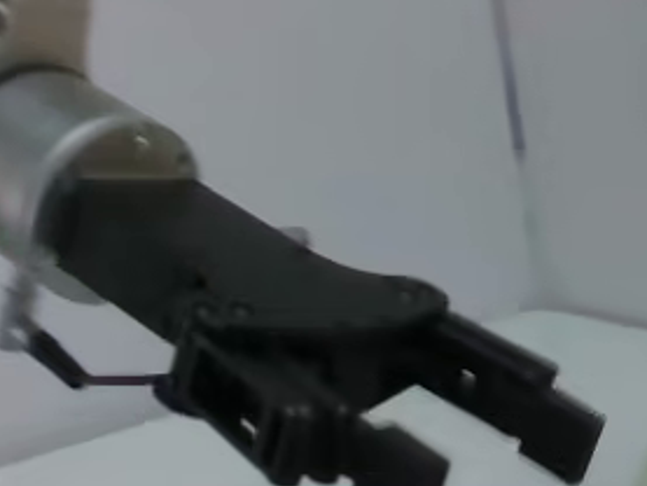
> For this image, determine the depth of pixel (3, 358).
88.5 cm from the camera.
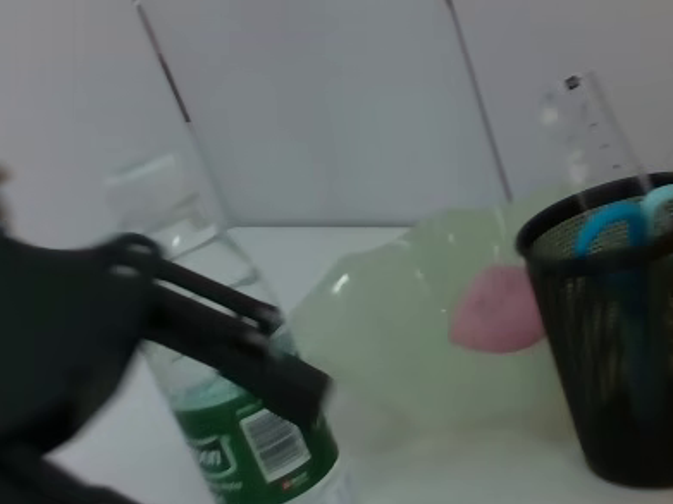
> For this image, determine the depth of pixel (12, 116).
94.7 cm from the camera.
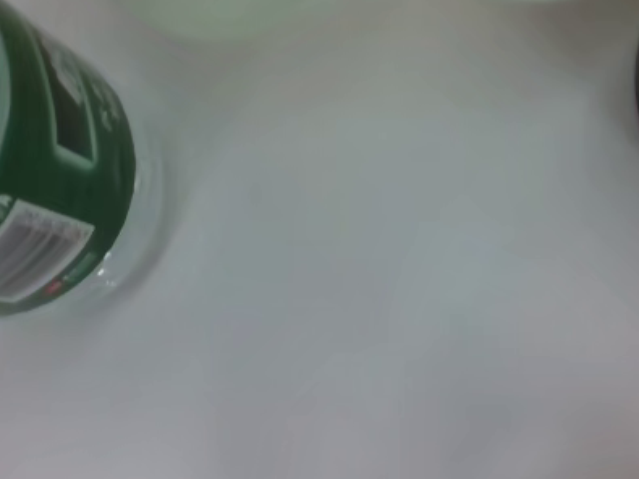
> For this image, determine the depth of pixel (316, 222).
22.3 cm from the camera.
